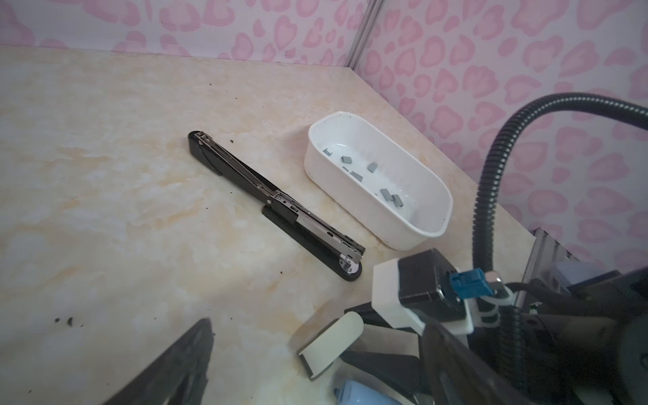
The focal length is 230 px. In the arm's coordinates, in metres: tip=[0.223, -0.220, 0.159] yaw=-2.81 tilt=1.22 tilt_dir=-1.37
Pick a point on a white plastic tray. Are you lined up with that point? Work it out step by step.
White plastic tray: pixel (343, 134)
Spot straight below the gripper: (253, 380)
Error right in the picture ≈ 0.104 m
Error up in the picture ≈ 0.365 m
Picture right, in the arm's axes = (cos(yaw), sin(yaw)) = (cos(-2.81), sin(-2.81)) = (-0.946, -0.326)
Picture up, in the arm's axes = (-sin(yaw), cos(yaw)) = (0.326, -0.946)
Move = error right * picture right + error up * picture up = 0.104 * (-0.946, -0.326) + 0.365 * (0.326, -0.946) = (0.021, -0.379) m
New position = tip + move = (0.223, -0.220) + (0.021, -0.379) = (0.244, -0.599) m
Distance to move = sqrt(0.021^2 + (-0.379)^2) = 0.380 m
Lined up (within 0.02 m)? 0.380 >= 0.02, so no
